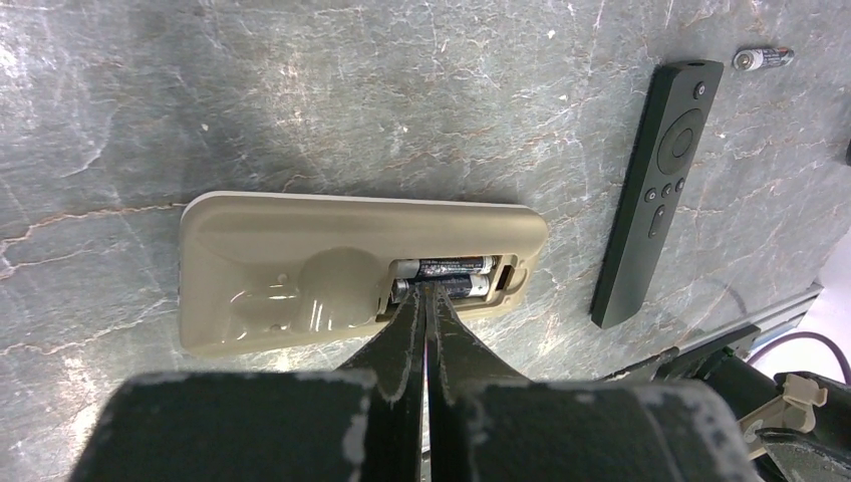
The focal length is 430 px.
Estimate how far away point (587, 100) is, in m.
0.177
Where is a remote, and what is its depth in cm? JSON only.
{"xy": [683, 85], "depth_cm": 18.6}
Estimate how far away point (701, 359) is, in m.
0.419
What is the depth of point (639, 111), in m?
0.199
